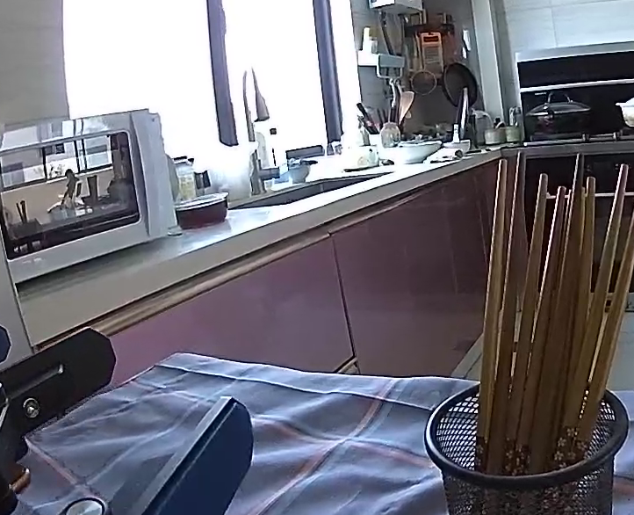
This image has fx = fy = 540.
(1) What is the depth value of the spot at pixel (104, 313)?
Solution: 0.737 m
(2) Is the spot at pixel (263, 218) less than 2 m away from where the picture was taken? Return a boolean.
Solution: True
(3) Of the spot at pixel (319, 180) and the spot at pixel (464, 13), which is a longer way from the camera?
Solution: The spot at pixel (464, 13)
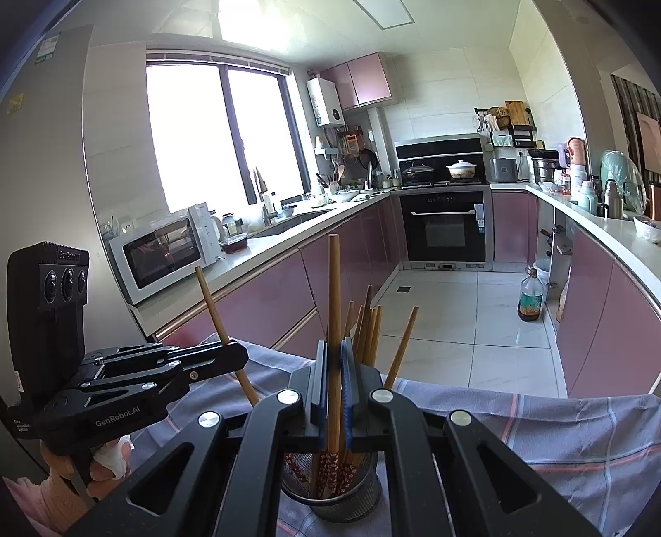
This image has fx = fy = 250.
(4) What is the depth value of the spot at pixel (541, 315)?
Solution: 1.271 m
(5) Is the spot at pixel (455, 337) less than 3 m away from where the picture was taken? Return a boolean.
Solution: True
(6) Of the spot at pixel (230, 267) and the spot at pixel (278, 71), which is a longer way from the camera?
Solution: The spot at pixel (278, 71)
